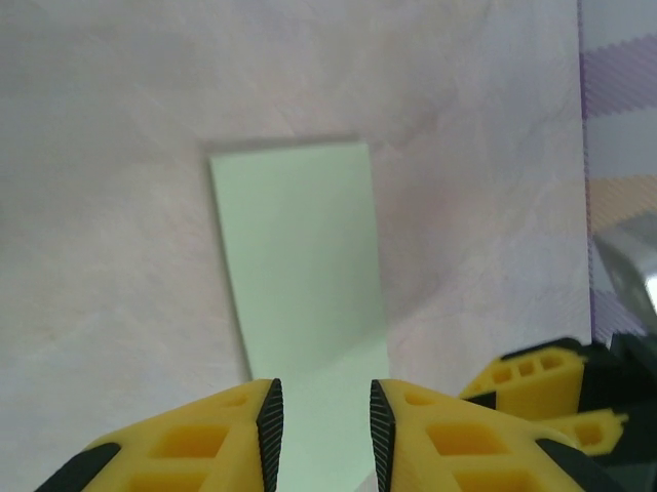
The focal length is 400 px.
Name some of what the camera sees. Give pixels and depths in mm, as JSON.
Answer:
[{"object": "paper", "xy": [303, 256], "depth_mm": 203}]

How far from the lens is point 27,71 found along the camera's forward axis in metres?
0.124

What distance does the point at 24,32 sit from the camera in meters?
0.123

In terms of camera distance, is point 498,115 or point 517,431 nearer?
point 517,431

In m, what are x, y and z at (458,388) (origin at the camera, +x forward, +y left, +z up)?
(0.318, -0.108, -0.113)

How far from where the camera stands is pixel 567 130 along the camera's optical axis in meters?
0.473

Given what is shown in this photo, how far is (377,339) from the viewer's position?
24.6cm

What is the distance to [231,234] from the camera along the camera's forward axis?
174mm

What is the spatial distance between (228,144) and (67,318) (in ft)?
0.295

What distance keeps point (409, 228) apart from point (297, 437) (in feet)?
0.467

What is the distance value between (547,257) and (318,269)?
1.123ft

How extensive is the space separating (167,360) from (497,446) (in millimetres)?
130

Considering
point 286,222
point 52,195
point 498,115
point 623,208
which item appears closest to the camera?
point 52,195

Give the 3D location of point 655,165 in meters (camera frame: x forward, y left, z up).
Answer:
(0.536, -0.447, 0.110)

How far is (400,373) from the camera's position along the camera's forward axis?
0.867 ft

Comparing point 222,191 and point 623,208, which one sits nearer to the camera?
point 222,191

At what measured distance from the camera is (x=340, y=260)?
221 mm

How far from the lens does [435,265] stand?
0.941 feet
